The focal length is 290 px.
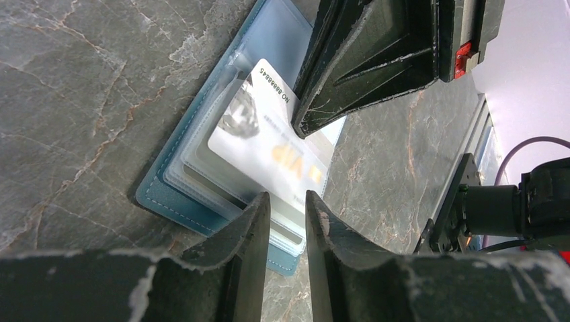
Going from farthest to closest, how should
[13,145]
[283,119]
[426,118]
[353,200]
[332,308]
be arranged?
[426,118], [353,200], [283,119], [13,145], [332,308]

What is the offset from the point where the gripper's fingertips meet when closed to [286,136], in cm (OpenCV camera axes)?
(0.0, -3.3, 1.5)

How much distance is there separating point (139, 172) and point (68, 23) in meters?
0.064

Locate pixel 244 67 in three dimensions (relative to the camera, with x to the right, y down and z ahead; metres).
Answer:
(-0.025, -0.051, 0.158)

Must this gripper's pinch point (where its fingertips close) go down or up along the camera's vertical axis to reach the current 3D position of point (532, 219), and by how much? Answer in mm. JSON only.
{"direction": "down", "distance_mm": 41}

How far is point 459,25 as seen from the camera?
12.4 cm

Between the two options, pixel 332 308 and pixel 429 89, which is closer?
pixel 332 308

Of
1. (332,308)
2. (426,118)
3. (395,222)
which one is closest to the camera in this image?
(332,308)

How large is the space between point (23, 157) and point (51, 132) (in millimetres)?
12

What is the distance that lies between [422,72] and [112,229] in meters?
0.165

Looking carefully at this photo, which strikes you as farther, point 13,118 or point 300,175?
point 300,175

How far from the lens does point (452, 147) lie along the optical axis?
0.408 meters

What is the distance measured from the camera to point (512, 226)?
12.79 inches

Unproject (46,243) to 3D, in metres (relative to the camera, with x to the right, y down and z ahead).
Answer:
(-0.086, 0.029, 0.102)

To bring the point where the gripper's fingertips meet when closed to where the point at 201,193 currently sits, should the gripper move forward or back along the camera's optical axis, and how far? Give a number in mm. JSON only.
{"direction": "back", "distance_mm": 18}

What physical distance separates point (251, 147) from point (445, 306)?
12.5 centimetres

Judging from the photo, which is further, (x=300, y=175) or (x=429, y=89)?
(x=429, y=89)

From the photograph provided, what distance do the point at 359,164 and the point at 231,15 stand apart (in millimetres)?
147

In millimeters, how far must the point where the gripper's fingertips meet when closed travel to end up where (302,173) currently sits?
28

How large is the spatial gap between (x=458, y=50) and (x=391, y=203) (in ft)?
0.533

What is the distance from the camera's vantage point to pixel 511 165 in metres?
0.611

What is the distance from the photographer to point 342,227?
9.6 centimetres

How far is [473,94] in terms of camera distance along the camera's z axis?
1.688 feet

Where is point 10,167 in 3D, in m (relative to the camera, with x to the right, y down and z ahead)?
(-0.094, 0.002, 0.097)

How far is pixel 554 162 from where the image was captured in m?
0.308

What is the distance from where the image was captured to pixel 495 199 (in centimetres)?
34.1

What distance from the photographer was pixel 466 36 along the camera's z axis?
133mm
